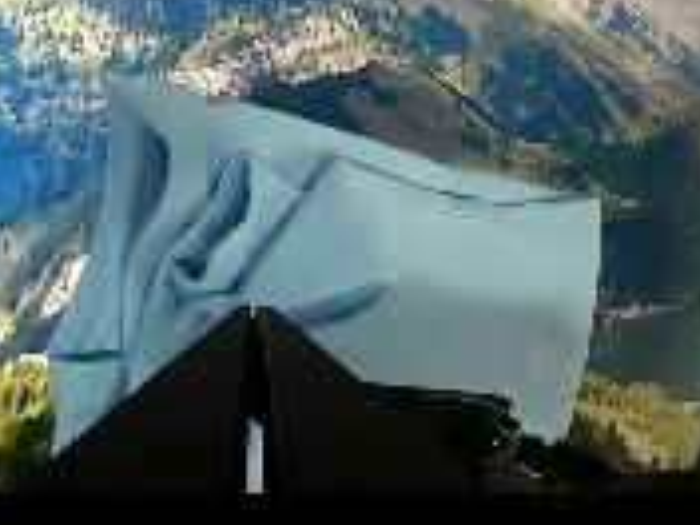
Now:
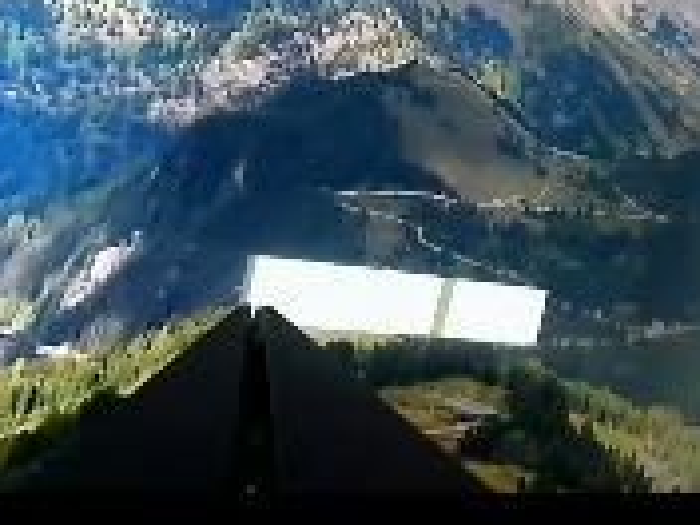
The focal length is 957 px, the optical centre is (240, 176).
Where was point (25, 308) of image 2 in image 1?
[5, 319]
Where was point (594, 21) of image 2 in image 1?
[550, 15]
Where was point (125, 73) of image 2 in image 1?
[88, 88]
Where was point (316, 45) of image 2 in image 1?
[275, 51]
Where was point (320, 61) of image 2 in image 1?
[280, 66]
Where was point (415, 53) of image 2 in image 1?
[374, 54]
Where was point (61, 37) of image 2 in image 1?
[23, 56]
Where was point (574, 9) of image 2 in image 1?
[530, 5]
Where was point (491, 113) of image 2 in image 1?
[453, 108]
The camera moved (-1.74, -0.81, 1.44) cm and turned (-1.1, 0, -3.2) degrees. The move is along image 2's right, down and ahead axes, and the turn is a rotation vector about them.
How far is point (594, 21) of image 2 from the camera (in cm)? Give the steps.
In image 1: (550, 15)
Lens distortion: small
With the camera's turn undone = (550, 15) rotated by (1.1, 0, 3.2) degrees = (560, 14)
Shift in x = 560 − 594 = -34 px
Pixels from centre = 560 − 240 = 320 px
Depth = (focal length × move right − pixels from centre × move ahead) ÷ shift = (957 × (-1.74) − 320 × 1.44) ÷ (-34) = (-1665.18 − 460.8) ÷ (-34) = -2125.98 ÷ (-34) = 62.5 cm
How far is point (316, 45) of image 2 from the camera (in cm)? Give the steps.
In image 1: (275, 51)
Lens distortion: small
With the camera's turn undone = (275, 51) rotated by (1.1, 0, 3.2) degrees = (283, 34)
Shift in x = 283 − 316 = -33 px
Pixels from centre = 283 − 240 = 43 px
Depth = (focal length × move right − pixels from centre × move ahead) ÷ shift = (957 × (-1.74) − 43 × 1.44) ÷ (-33) = (-1665.18 − 61.92) ÷ (-33) = -1727.1 ÷ (-33) = 52.3 cm
